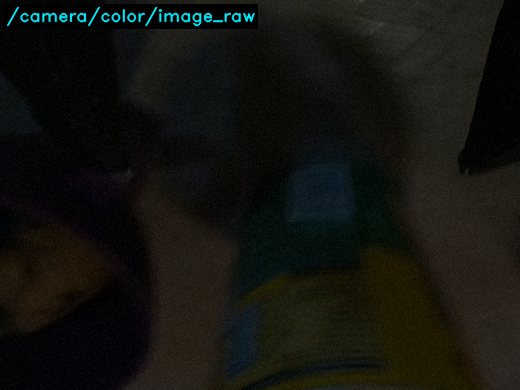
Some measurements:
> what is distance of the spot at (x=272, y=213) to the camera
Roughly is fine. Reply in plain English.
19 cm, roughly.
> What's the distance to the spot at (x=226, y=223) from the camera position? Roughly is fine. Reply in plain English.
Looks like 21 cm.
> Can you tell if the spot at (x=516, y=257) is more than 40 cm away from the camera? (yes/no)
no
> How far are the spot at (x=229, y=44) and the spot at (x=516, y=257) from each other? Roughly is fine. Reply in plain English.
About 14 cm.
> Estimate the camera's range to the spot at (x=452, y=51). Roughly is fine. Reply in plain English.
Maybe 17 cm.
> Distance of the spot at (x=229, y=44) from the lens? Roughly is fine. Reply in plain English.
The spot at (x=229, y=44) sits about 17 cm away.
